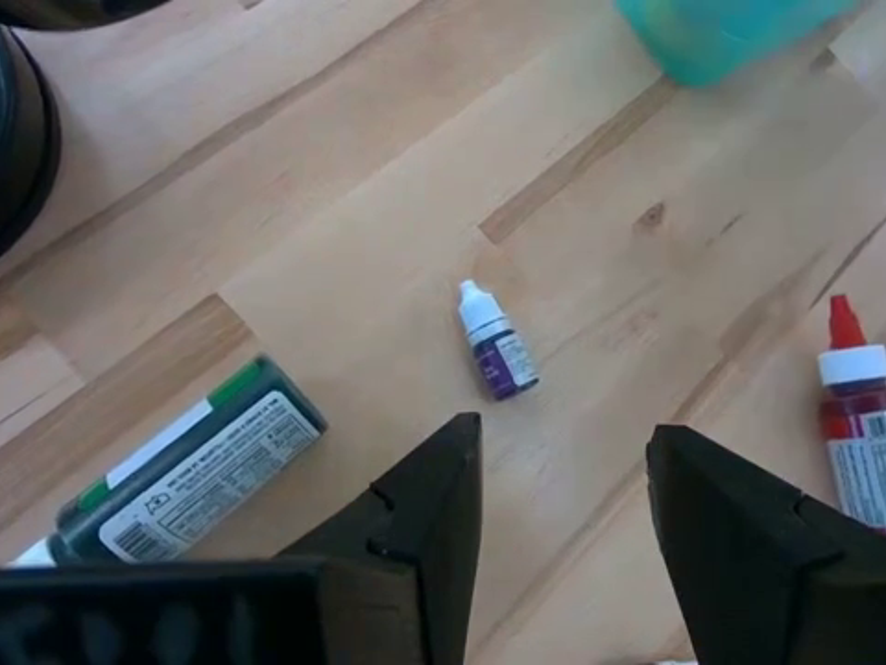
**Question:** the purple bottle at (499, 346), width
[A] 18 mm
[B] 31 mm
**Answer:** [A] 18 mm

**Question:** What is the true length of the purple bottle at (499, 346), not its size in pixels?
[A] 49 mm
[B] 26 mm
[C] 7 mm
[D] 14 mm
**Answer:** [A] 49 mm

